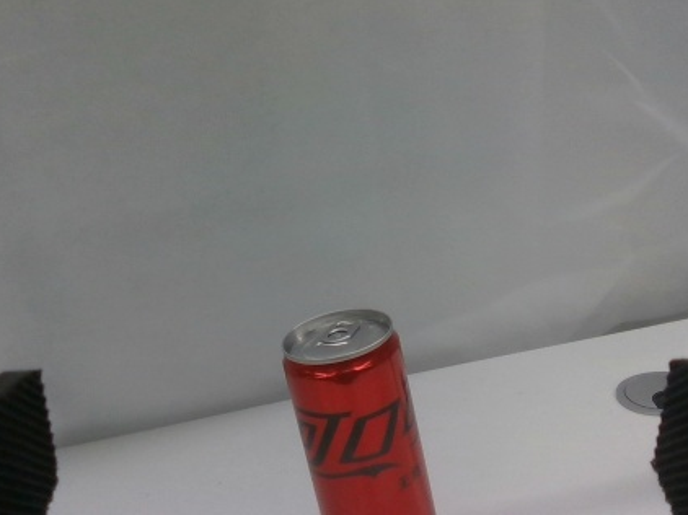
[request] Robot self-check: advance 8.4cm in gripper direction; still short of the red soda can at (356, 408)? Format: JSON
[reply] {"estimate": true}
